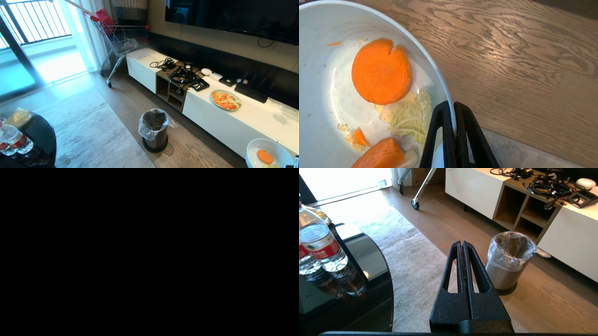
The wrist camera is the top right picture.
Question: What would you say the width of the scraps at x=382, y=72 is (centimeters)? Digits only.
Answer: 4.1

Question: Judging from the image, how far is the small round white ceramic dish at x=304, y=105 from the scraps at x=382, y=72 (centimeters)? Digits only.
Answer: 6.0

